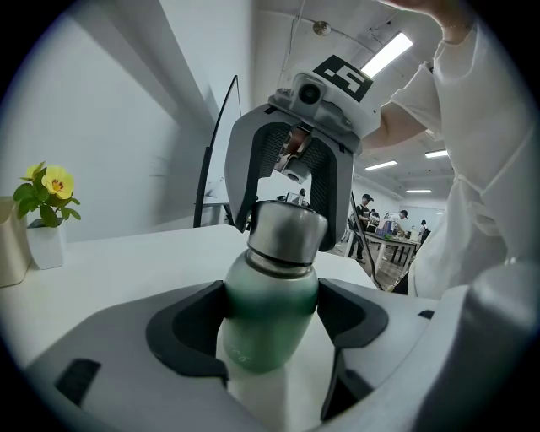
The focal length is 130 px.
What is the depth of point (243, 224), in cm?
8.4
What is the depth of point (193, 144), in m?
0.880
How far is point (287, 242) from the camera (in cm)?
7.7
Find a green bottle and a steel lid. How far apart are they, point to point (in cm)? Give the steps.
Green bottle: pixel (266, 296), depth ≈ 7.3 cm
Steel lid: pixel (284, 229), depth ≈ 7.7 cm
Difference across the image ≈ 4.5 cm
Depth difference = 7.7 − 7.3 = 0.4 cm
Straight-line distance = √(difference across the image² + depth difference²) = √(4.5² + 0.4²) = 4.5 cm
